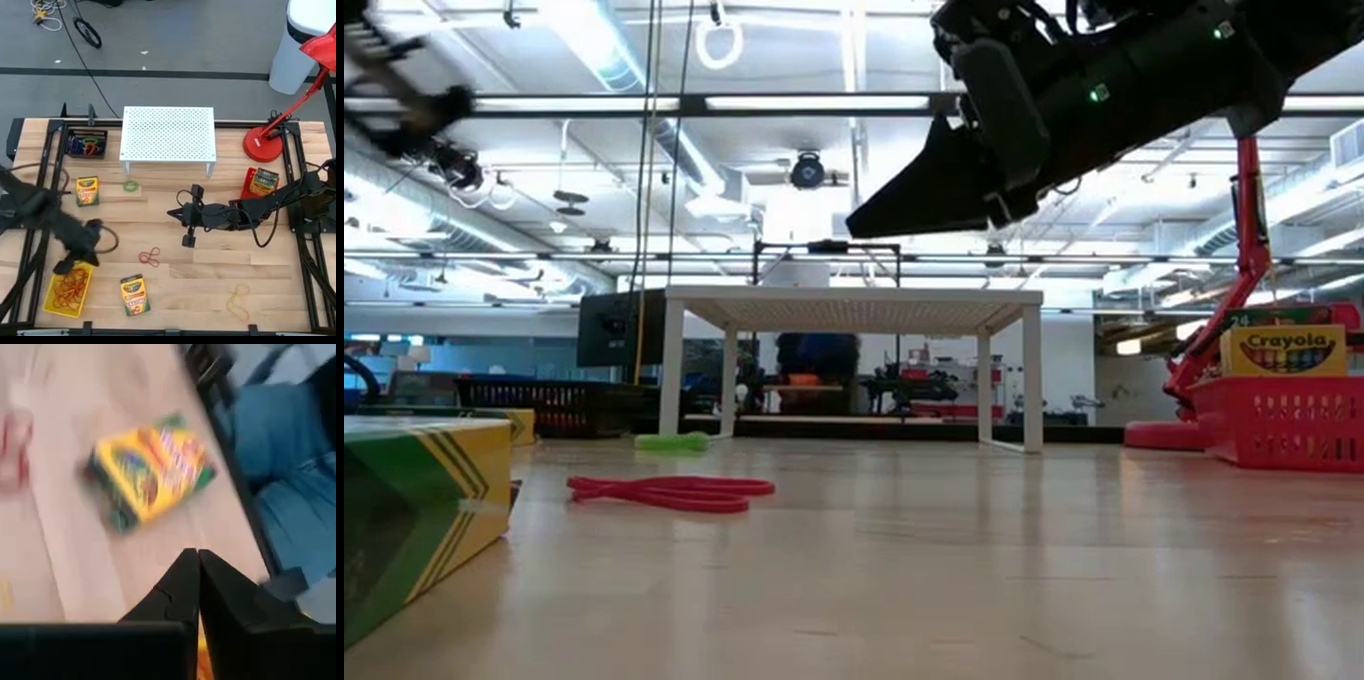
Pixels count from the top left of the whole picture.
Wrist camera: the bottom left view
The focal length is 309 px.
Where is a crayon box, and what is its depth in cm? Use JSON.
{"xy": [148, 471], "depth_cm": 25.6}
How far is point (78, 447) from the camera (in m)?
0.268
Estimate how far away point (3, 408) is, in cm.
25.2
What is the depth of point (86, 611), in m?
0.226
